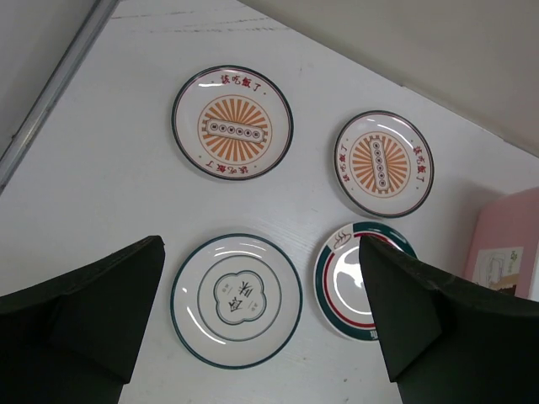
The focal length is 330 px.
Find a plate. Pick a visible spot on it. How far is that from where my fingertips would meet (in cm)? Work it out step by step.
Where the fingertips would meet: at (259, 242), depth ≈ 14.9 cm
Plate: at (237, 299), depth ≈ 45.8 cm
Forward = object depth - fingertip depth = 45.8 - 14.9 = 30.9 cm
Right of the fingertips ≈ -4.3 cm
Down from the fingertips ≈ 11.2 cm
Total distance = √(forward² + right² + down²) = √(30.9² + (-4.3)² + 11.2²) = 33.1 cm
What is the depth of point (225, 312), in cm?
45.2
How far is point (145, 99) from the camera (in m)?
0.476
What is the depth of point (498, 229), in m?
0.502
